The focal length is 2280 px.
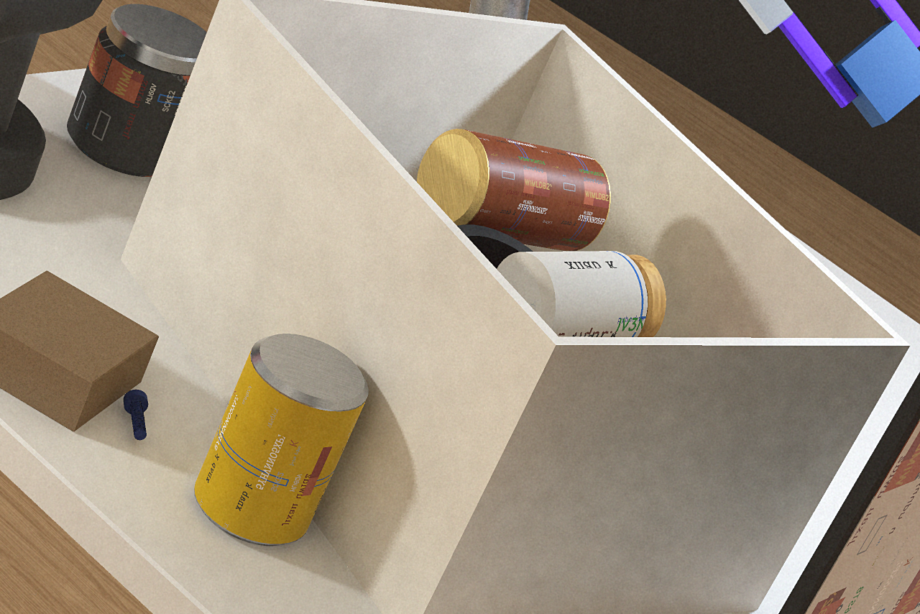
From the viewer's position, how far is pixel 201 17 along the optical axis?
4001 mm

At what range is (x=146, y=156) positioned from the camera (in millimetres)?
1689

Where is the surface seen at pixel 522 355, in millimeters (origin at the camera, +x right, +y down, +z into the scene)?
(34, 27, 1261)

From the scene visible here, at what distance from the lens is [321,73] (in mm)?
1573

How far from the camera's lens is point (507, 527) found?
1.32 meters

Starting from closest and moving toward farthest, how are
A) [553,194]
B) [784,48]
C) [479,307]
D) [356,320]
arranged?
[479,307], [356,320], [553,194], [784,48]

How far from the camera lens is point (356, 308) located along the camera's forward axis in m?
1.38

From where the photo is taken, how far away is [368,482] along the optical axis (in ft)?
4.49

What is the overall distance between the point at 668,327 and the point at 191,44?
1.357 feet

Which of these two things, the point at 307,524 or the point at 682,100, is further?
the point at 682,100

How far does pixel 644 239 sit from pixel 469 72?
0.588 feet

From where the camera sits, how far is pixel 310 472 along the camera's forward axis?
52.78 inches

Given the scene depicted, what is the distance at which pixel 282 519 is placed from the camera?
1.35 meters

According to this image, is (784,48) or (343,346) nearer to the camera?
(343,346)

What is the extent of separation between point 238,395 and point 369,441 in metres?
0.09

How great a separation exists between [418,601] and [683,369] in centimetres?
20.5

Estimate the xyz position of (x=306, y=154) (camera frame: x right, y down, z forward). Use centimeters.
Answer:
(-9.6, -9.5, 142.0)
